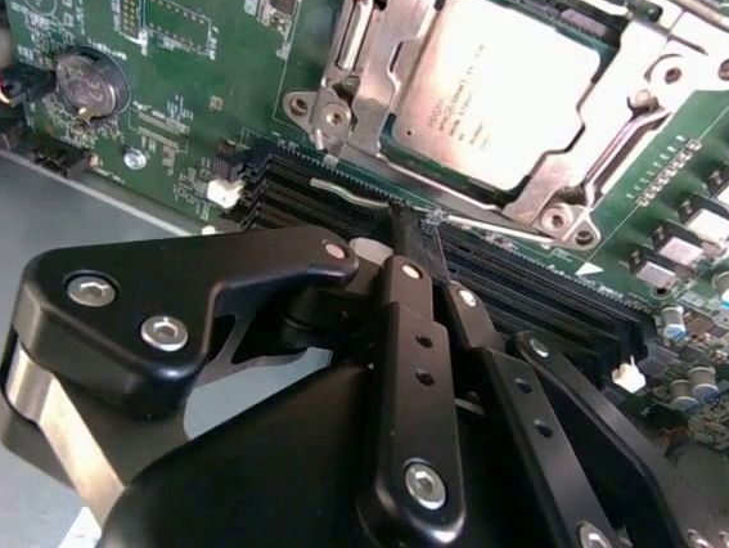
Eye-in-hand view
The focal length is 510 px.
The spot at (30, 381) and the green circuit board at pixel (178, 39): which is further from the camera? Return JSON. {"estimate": "green circuit board at pixel (178, 39)"}
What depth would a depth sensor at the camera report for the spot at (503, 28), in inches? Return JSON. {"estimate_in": 4.5}
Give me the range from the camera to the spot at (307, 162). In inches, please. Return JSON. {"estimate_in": 6.3}
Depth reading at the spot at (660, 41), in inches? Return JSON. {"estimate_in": 4.3}
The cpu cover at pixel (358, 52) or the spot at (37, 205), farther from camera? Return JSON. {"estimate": "spot at (37, 205)"}
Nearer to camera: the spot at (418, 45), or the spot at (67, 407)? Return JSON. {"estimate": "spot at (67, 407)"}
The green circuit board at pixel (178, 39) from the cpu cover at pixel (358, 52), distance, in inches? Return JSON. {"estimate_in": 2.2}
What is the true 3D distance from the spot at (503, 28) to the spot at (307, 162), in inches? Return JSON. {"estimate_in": 2.8}
